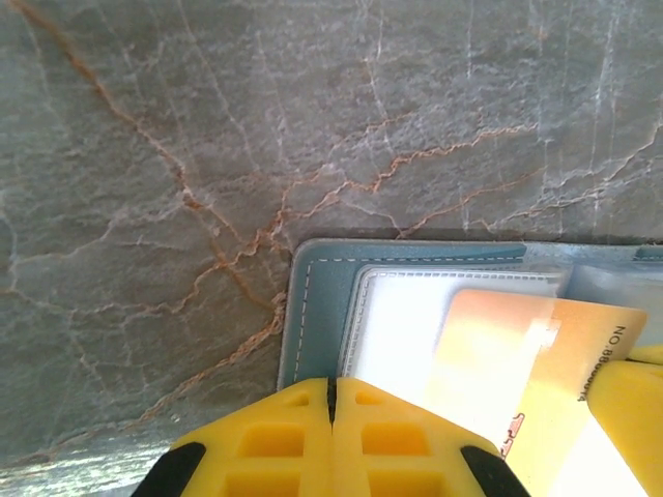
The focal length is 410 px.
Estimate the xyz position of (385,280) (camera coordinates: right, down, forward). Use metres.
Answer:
(0.013, 0.007, 0.088)

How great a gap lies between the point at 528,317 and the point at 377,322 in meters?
0.040

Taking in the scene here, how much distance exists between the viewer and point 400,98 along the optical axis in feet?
0.253

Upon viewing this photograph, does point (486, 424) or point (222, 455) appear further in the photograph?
point (486, 424)

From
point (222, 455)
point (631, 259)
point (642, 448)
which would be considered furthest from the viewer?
point (631, 259)

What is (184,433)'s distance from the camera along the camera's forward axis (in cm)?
8.9

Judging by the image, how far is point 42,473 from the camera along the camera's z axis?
0.263ft

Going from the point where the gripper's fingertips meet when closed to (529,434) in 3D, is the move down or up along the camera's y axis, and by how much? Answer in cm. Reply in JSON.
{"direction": "down", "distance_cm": 1.8}

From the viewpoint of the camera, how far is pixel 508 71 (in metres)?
0.083

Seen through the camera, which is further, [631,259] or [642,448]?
[631,259]

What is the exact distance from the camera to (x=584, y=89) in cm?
9.2

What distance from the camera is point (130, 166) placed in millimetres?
65

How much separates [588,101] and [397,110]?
51 mm

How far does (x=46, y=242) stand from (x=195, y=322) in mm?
29

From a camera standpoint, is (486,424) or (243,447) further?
(486,424)

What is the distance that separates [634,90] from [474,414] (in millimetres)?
90

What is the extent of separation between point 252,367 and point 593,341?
86 millimetres

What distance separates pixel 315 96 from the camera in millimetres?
71

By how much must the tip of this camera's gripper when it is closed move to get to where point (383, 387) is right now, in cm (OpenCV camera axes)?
(1.3, -0.1, 0.4)

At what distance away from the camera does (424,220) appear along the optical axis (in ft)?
0.294

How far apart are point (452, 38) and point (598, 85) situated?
42 mm

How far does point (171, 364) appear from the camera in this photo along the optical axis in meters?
0.081

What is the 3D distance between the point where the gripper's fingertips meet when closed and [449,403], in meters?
0.033

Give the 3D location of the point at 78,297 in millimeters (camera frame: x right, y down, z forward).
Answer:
(-43, 8, 70)

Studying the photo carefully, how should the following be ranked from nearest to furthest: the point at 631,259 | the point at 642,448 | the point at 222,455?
the point at 222,455 → the point at 642,448 → the point at 631,259

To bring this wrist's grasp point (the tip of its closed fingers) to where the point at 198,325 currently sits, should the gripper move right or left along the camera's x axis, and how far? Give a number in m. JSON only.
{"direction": "left", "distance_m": 0.026}

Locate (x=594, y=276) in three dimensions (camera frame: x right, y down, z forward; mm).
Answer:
(72, 7, 109)
